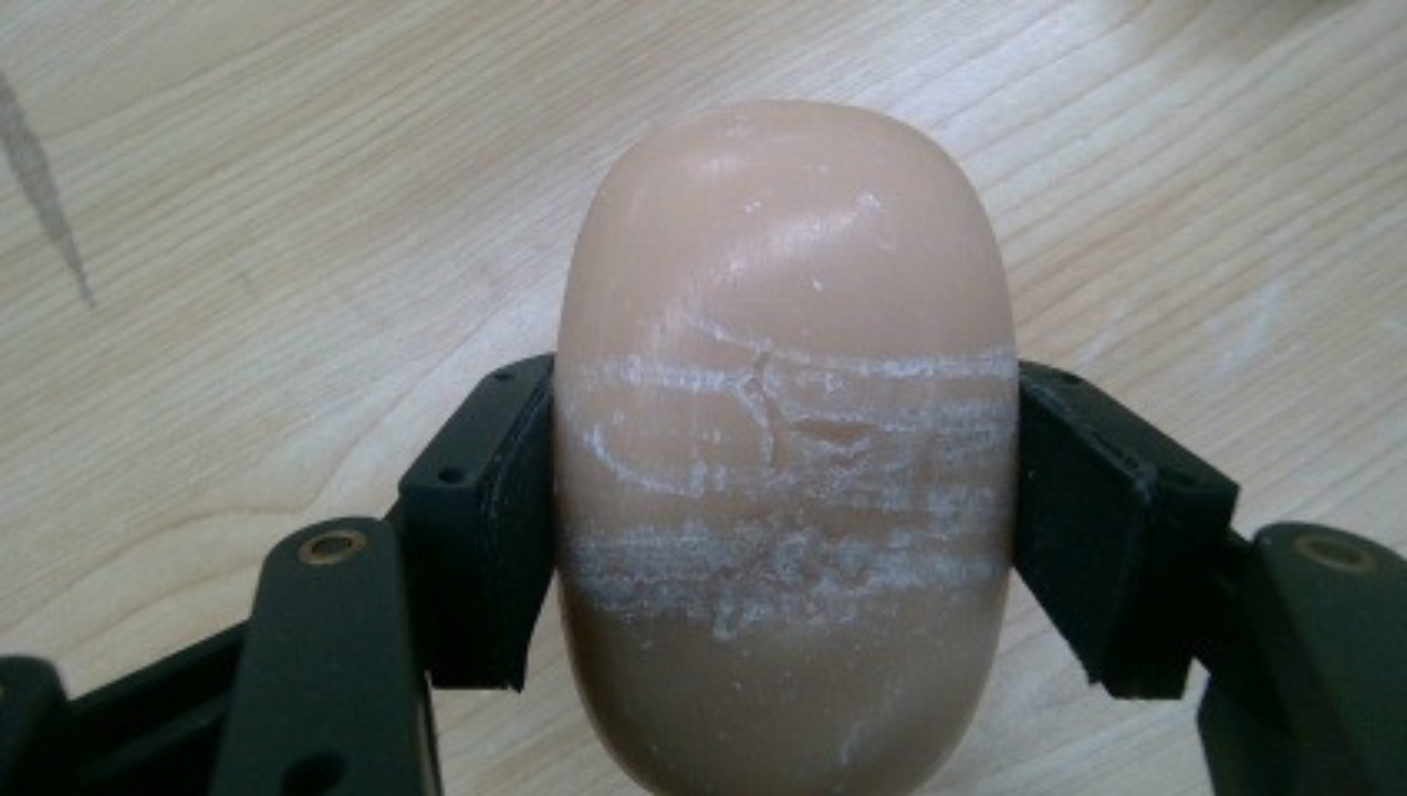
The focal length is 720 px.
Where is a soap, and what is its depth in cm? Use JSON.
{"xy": [784, 412], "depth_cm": 7.3}
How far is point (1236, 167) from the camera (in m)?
0.144
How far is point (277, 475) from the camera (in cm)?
16.2
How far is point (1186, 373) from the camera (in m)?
0.145
